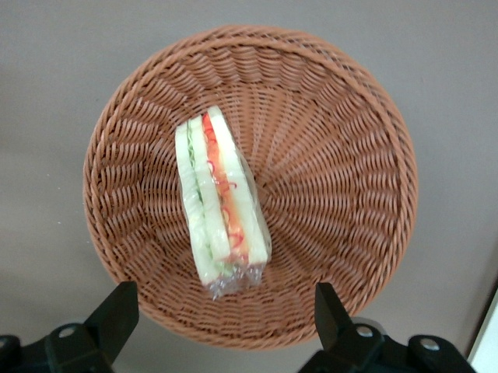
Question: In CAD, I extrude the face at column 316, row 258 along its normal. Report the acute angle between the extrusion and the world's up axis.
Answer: 2 degrees

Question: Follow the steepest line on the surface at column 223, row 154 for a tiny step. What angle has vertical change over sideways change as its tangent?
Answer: 41 degrees

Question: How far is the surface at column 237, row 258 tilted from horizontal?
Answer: 17 degrees

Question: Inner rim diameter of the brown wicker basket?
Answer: 271mm

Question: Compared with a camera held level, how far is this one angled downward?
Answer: 79 degrees

